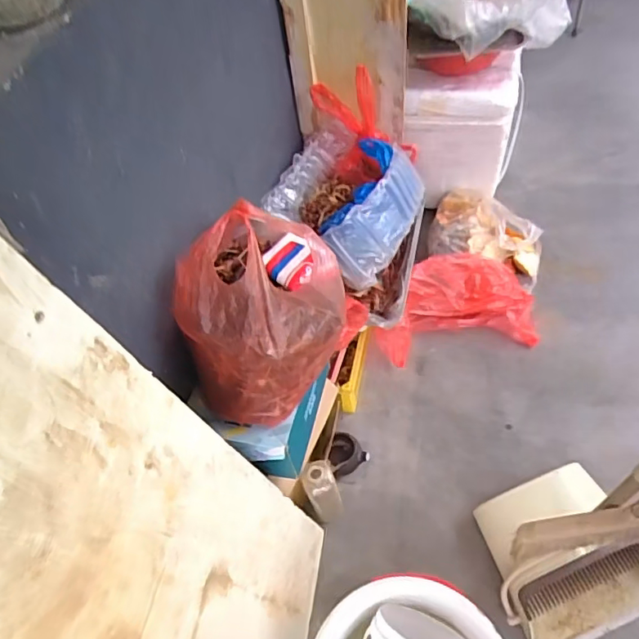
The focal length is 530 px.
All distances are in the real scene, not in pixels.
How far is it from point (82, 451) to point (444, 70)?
1051 millimetres

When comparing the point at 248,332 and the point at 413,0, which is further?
the point at 413,0

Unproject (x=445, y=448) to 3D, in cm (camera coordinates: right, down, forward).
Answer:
(25.5, 26.0, 108.0)

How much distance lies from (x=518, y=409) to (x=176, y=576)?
0.793 m

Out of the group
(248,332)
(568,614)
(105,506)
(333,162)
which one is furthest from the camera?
(333,162)

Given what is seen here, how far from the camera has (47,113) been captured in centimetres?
50.3

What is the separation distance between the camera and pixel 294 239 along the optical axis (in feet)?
2.668

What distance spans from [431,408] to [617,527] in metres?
0.479

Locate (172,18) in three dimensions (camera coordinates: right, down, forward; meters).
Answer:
(-0.182, -0.372, 0.660)

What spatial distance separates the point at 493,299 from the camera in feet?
3.980

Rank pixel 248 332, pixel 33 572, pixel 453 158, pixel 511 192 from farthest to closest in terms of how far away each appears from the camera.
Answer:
1. pixel 511 192
2. pixel 453 158
3. pixel 248 332
4. pixel 33 572

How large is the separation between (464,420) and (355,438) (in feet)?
0.769

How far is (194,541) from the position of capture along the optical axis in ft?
2.039

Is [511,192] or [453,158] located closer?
[453,158]

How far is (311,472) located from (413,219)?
0.535m

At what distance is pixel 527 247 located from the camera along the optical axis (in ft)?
4.069

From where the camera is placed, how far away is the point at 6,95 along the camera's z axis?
44.7cm

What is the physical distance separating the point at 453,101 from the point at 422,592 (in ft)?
3.134

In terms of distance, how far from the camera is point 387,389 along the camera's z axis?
115.8 centimetres

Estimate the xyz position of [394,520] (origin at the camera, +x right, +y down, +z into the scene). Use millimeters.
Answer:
(140, 378, 1003)

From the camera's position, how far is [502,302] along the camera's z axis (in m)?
1.210

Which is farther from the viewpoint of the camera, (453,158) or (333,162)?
(453,158)

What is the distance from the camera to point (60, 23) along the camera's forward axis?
0.491 metres
